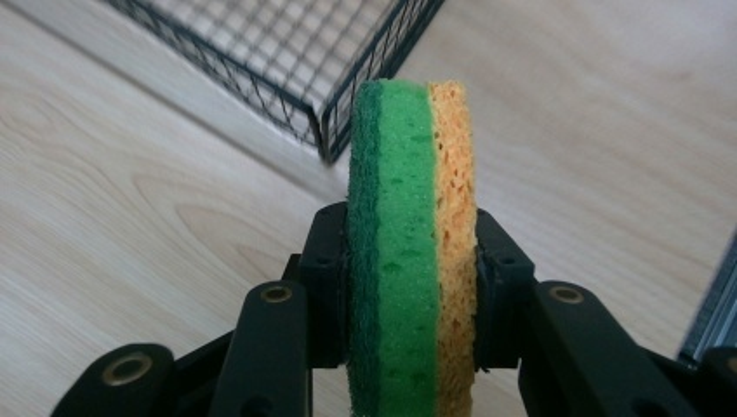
(1) At which pixel can you see the sponge, and how far away, in centimetres?
Solution: x=412, y=242, 7.3cm
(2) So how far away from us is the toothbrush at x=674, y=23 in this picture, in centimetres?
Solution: I can't spot any toothbrush.
